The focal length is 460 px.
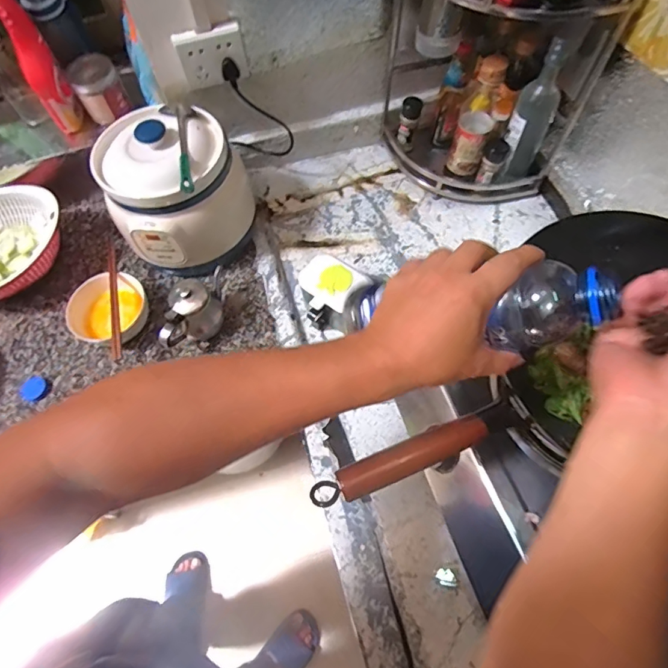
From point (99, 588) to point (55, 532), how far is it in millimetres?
1164

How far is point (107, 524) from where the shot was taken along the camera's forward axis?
1.279 metres

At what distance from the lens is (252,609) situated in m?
1.225

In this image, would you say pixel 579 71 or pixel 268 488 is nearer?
pixel 579 71

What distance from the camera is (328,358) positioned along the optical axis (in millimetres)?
317

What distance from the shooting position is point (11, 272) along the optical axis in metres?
0.751

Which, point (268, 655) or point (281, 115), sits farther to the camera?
point (268, 655)

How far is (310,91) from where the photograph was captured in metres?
0.833

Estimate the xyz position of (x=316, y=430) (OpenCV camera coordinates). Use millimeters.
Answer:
(-27, 145, 713)

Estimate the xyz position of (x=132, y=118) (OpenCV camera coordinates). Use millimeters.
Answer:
(-313, -333, 691)

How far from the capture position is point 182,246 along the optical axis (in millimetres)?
734

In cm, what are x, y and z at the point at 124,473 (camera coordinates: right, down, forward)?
(-12.2, 8.0, 26.9)

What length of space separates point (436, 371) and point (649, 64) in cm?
61.4

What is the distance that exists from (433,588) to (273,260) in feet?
1.837

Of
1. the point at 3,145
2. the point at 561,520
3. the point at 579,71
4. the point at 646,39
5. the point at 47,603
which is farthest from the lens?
the point at 47,603

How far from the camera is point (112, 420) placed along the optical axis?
10.36 inches

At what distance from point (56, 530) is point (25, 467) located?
42 millimetres

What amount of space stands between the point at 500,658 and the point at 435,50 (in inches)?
30.89

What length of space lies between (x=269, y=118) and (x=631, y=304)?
28.53 inches

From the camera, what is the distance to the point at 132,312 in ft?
2.558

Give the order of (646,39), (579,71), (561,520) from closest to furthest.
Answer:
(561,520)
(646,39)
(579,71)

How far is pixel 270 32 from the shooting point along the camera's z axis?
721 mm

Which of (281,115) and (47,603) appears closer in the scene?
(281,115)
